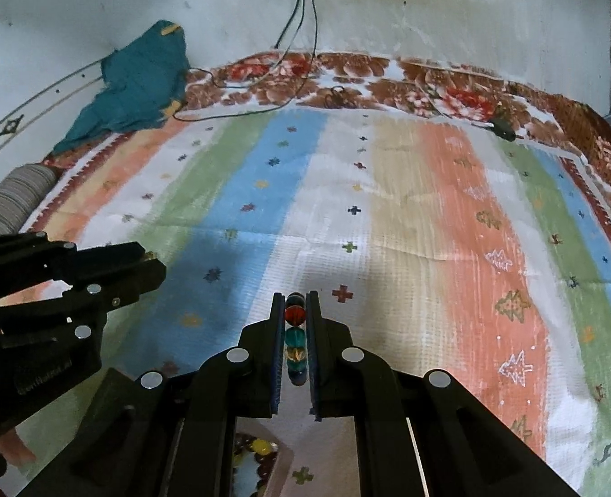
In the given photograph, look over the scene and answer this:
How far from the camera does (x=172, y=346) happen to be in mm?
239

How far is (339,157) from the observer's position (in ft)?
1.436

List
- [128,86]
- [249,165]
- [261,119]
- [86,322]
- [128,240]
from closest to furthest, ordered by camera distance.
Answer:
[86,322] < [128,240] < [249,165] < [261,119] < [128,86]

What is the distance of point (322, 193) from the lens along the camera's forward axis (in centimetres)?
37.5

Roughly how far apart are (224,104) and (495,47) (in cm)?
87.7

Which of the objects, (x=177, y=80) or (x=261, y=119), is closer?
(x=261, y=119)

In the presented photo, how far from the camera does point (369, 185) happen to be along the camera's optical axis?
383 mm

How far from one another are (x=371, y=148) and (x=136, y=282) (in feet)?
1.427

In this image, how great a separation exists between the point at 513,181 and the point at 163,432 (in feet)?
1.798

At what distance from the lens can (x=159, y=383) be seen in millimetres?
63

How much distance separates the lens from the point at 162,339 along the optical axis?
0.243 meters

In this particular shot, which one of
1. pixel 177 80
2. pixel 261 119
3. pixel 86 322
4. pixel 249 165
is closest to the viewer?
pixel 86 322

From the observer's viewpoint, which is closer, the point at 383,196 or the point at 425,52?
the point at 383,196

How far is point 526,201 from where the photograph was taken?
0.350m

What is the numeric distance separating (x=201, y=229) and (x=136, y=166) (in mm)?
294

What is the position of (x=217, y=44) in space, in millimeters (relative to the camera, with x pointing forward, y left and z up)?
(775, 321, 743)

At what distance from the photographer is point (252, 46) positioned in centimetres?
77.1

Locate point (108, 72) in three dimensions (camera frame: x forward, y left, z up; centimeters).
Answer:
(76.0, 82.2, 72.6)

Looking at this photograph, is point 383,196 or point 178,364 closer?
point 178,364

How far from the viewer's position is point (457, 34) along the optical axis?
1.875 feet

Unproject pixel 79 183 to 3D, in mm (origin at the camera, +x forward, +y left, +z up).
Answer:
(478, 531, 147)

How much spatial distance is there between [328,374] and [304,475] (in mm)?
161

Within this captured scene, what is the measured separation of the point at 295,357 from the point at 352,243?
0.211 m
